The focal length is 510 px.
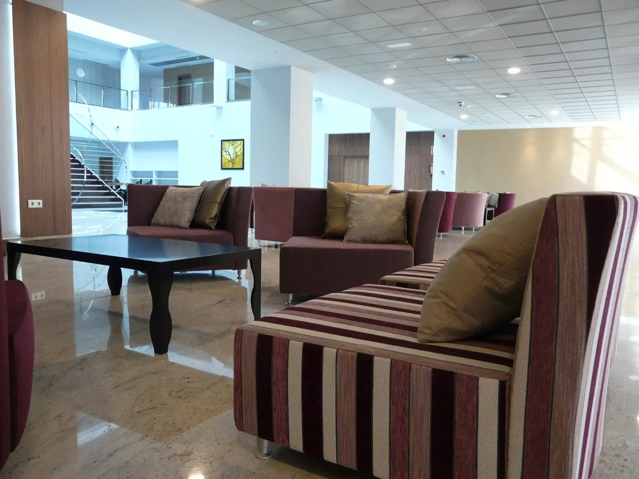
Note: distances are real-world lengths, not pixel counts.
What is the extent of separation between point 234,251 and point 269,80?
24.2ft

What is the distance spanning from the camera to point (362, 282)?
3.36 metres

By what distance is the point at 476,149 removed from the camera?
16.8 m

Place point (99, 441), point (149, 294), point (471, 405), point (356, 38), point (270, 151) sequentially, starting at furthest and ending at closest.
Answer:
point (270, 151) > point (356, 38) > point (149, 294) > point (99, 441) > point (471, 405)

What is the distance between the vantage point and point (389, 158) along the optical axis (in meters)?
13.2

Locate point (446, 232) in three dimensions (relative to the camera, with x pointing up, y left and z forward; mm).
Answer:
(138, -2488, 9992)

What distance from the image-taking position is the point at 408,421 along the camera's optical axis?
1.26m

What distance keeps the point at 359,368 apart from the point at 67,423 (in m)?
1.09

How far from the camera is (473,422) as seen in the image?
1193mm

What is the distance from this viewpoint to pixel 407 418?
1.26 meters

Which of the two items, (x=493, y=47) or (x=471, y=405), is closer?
(x=471, y=405)

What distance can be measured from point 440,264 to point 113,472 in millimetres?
2038

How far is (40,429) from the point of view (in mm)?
1694

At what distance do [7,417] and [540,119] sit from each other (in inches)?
589

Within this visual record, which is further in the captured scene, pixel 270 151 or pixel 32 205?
pixel 270 151

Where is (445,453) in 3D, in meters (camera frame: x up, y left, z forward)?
(-0.51, -0.30, 1.22)

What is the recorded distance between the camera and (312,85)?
9867 millimetres

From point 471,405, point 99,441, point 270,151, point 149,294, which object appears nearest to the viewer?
point 471,405

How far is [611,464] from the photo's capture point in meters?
1.55

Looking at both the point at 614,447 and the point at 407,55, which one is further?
the point at 407,55

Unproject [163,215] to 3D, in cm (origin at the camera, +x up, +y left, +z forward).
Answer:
(21, 137, 447)

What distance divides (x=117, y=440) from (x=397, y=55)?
7711 millimetres

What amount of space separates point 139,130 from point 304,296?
14.4 m
